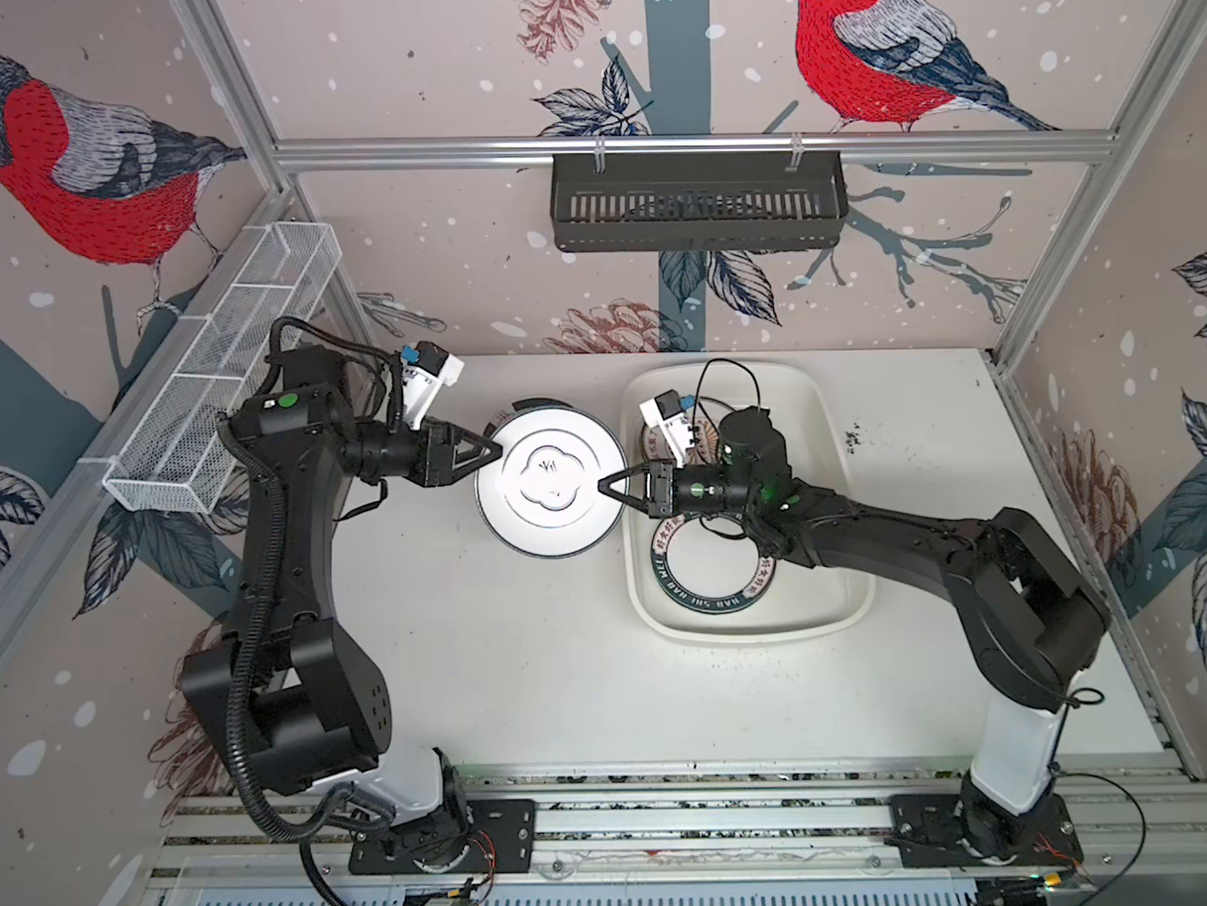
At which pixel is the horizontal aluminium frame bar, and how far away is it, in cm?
(294, 151), 94.1 cm
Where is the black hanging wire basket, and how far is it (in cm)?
(599, 206), 95.5 cm
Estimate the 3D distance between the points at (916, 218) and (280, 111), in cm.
95.6
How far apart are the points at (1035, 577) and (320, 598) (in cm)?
55.1
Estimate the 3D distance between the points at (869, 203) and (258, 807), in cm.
103.0
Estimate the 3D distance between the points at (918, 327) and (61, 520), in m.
1.222
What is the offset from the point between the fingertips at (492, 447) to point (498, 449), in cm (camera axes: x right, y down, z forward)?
1.1, 0.1, -1.8
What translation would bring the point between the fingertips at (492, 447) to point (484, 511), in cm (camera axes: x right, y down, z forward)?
-0.9, 7.4, -0.2
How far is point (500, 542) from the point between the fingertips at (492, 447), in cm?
11.0
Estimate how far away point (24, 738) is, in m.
0.602
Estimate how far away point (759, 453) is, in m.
0.676
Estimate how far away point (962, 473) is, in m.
1.074
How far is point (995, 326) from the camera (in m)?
1.227
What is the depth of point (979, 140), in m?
0.932
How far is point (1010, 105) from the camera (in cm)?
92.9
